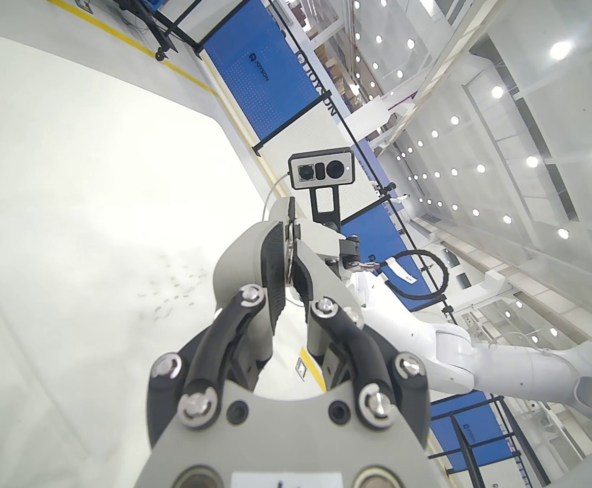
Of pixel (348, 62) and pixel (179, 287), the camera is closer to pixel (179, 287).
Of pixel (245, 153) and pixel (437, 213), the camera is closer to pixel (245, 153).
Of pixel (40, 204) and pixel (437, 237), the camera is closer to pixel (40, 204).
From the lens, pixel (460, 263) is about 600 cm away.
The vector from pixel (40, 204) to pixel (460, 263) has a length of 727 cm.
